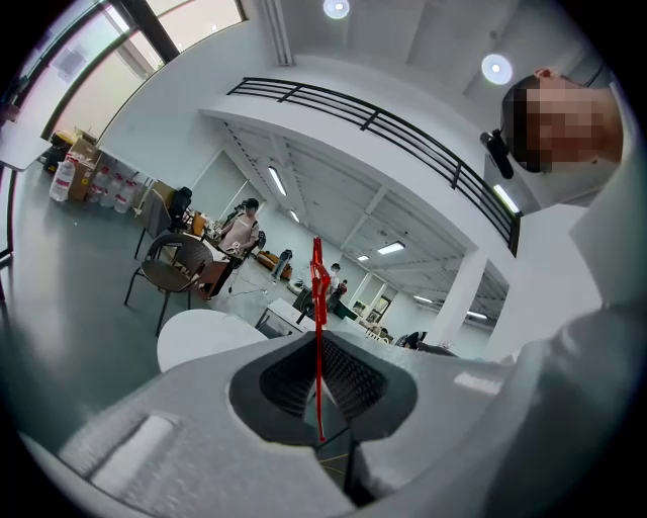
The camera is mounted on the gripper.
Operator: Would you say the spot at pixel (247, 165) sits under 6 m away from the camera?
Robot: Yes.
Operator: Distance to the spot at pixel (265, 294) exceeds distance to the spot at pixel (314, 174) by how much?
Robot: About 0.79 m.
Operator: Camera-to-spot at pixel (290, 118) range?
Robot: About 1.72 m.
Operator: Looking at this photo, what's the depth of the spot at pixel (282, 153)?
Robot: About 2.58 m.
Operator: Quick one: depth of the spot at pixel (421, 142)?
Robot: About 1.70 m.
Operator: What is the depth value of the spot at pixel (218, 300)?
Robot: About 2.21 m.
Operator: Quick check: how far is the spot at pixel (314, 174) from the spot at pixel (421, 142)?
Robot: About 2.06 m.
